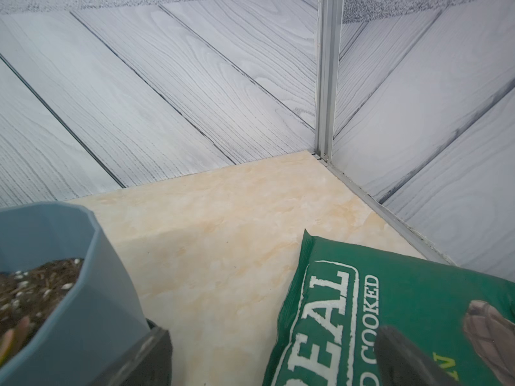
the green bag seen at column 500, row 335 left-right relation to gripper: right
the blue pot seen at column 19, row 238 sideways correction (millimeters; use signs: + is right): -149
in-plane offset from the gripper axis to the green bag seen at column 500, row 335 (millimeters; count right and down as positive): 152, 49
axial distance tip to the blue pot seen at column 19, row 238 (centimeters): 4.1
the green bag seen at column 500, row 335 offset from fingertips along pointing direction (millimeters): 32
